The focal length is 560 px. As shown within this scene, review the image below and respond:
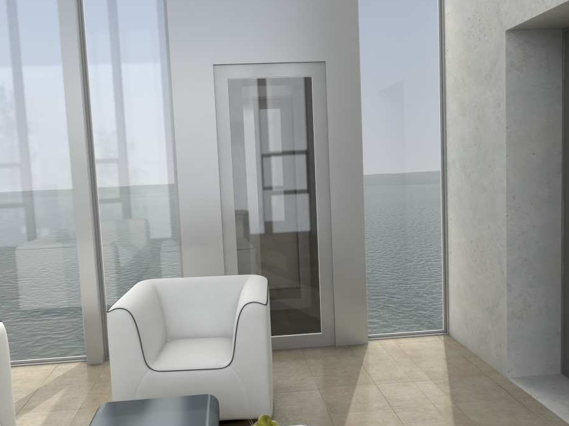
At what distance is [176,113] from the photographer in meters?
3.92

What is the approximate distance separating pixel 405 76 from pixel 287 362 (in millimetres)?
2269

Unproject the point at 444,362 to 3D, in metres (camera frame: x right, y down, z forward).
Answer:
(1.08, 1.01, 3.77)

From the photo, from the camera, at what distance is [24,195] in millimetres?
3964

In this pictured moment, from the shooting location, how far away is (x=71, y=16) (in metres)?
3.79

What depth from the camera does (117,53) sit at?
3.95m

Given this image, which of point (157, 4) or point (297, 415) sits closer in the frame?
point (297, 415)

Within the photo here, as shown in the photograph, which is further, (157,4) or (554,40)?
(157,4)

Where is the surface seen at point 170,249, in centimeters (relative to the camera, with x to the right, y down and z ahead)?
(-84, 27, 411)

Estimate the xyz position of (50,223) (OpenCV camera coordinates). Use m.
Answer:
(-1.69, 0.08, 4.00)

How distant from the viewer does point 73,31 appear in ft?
12.5

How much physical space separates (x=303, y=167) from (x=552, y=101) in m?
1.66

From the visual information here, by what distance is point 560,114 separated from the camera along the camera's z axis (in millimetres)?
3370

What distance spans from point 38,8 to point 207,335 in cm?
256

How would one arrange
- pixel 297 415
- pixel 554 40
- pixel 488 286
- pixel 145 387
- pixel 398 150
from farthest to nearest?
pixel 398 150 > pixel 488 286 > pixel 554 40 > pixel 297 415 > pixel 145 387

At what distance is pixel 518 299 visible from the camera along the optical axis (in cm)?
344

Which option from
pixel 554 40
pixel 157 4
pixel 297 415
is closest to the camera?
pixel 297 415

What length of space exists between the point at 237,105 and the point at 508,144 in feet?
5.99

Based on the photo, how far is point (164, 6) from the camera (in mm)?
3957

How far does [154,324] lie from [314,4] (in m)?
2.46

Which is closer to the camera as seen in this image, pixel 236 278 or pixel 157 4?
pixel 236 278

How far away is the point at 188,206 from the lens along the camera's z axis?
398 centimetres

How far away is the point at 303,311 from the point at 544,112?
82.9 inches
